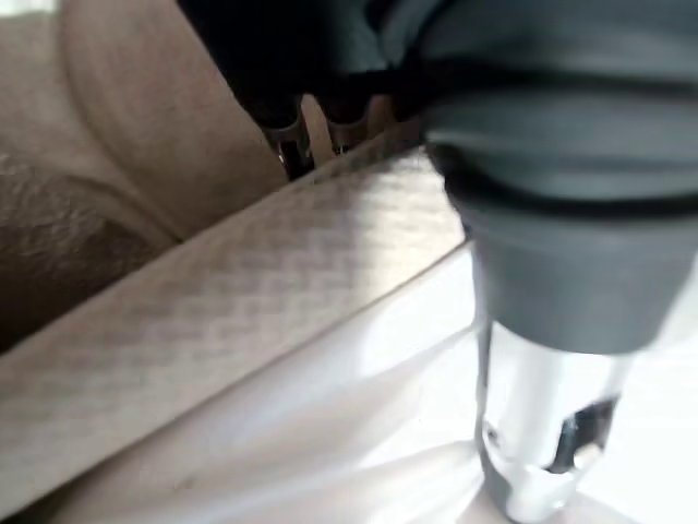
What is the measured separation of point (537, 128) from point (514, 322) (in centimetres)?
5.1

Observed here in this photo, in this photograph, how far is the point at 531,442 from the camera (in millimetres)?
117

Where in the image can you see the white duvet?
[328, 436]

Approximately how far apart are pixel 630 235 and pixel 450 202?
0.03 m

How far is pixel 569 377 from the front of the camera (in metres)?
0.09

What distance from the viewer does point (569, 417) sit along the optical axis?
4.00 inches

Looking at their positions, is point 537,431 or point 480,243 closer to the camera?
point 480,243

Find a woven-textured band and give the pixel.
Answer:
(251, 283)

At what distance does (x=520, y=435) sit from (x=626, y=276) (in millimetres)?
75

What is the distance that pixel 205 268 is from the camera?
0.282 feet

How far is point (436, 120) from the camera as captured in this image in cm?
6.4

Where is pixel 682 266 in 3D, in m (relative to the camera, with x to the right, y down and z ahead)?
(0.087, -0.004, 0.091)

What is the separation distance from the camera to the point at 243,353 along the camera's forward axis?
86 millimetres

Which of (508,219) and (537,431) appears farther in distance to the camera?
(537,431)

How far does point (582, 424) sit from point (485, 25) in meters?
0.12

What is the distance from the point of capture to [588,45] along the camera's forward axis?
4.6 cm

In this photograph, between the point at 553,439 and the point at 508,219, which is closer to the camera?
the point at 508,219

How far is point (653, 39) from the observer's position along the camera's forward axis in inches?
1.75

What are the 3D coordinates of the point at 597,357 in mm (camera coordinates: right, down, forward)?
(59, 19, 84)
